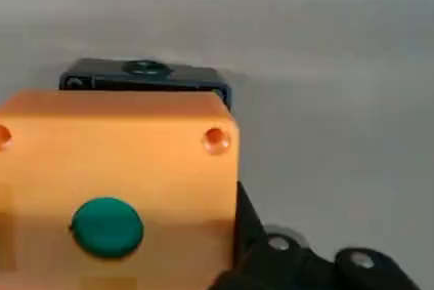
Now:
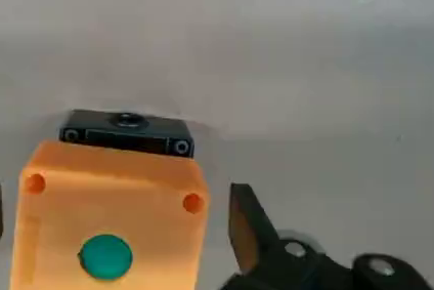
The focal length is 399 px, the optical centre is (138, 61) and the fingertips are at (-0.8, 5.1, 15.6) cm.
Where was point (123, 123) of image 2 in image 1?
[139, 70]
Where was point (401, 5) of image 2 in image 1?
out of view
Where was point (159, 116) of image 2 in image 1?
[185, 64]
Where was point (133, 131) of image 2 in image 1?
[153, 79]
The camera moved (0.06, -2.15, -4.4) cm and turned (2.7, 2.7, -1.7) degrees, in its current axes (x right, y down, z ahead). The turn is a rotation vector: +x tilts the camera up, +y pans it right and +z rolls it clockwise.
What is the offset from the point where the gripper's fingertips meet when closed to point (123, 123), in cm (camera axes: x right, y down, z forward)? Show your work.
Same point in image 1: (139, 70)
Lens distortion: small
With the camera's turn undone = (139, 70) rotated by (-2.7, -2.7, 1.7) degrees = (120, 89)
Disparity in y = 89 - 123 = -34 px
Pixels from centre = 89 - 61 = 28 px
Depth = (focal length · move down - pixels from centre · move ahead) / disparity = (399 · (-2.15) - 28 · (-4.4)) / (-34) = (-857.85 - (-123.2)) / (-34) = -734.65 / (-34) = 21.6 cm
Right of the camera = (x - centre x) · depth / focal length = (123 - 138) · 21.6 / 399 = -0.8 cm
Down from the camera = (y - centre y) · depth / focal length = (123 - 61) · 21.6 / 399 = 3.4 cm
Offset = (right, down, depth) - fingertips = (-0.8, 3.4, 21.6) - (-0.8, 5.1, 15.6) = (0.0, -1.7, 6.0) cm
Would the fingertips close on that exact spot? no
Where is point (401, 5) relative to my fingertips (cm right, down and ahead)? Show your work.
Same point in image 1: out of view, so can't triangulate
Depth by eye ≈ 22.6 cm
Right of the camera ≈ 15.1 cm
Down from the camera ≈ -3.2 cm
Offset = (right, down, depth) - fingertips = (15.1, -3.2, 22.6) - (-0.8, 5.1, 15.6) = (15.9, -8.3, 7.0) cm
Would the fingertips close on that exact spot? no
